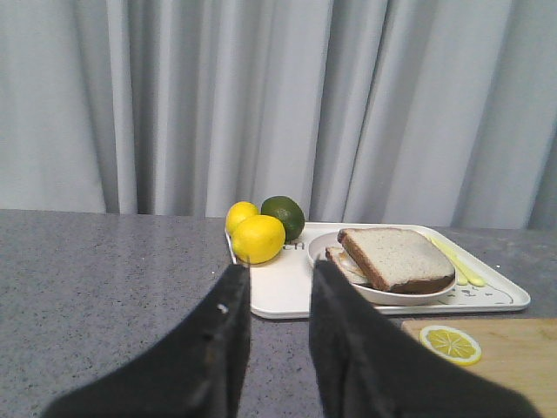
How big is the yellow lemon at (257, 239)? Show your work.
Actual size ≈ 7.3 cm
Opposite edges: (231, 239), (284, 239)
Size in pixels = 284 - 231 = 53 px
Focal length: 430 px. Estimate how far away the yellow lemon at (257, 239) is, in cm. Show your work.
Depth = focal length * actual size / size in pixels = 430 * 7.3 / 53 = 59.2 cm
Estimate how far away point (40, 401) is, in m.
0.332
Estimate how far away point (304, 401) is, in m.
0.360
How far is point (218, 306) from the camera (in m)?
0.090
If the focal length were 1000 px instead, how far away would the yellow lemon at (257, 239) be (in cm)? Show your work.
Depth = focal length * actual size / size in pixels = 1000 * 7.3 / 53 = 137.7 cm
